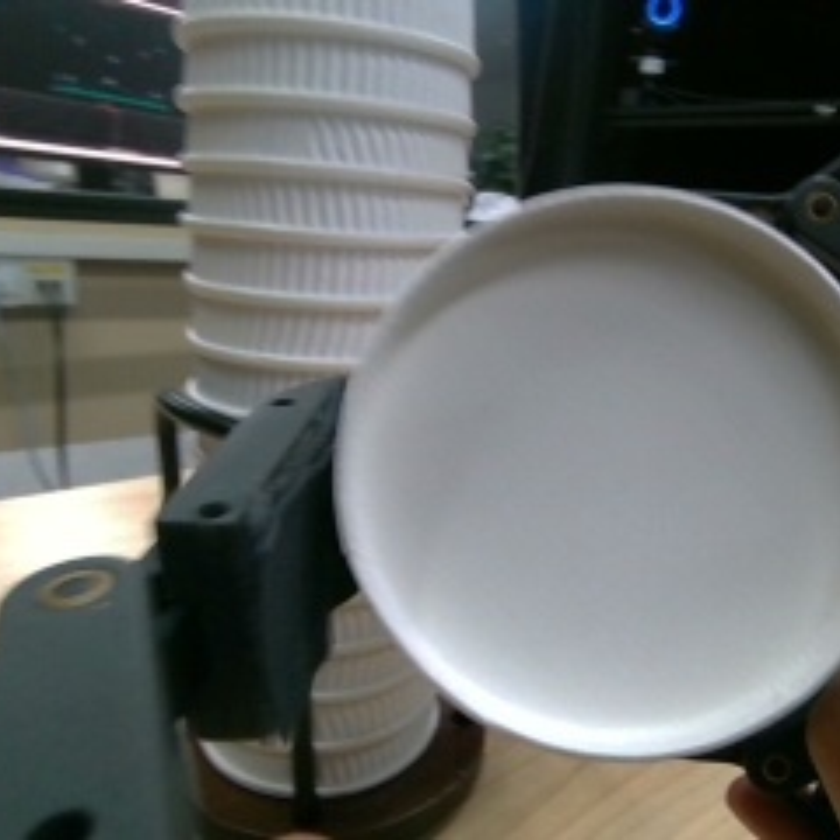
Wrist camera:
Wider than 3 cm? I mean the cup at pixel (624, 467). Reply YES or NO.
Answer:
YES
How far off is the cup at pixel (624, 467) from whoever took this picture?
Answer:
8.8 cm
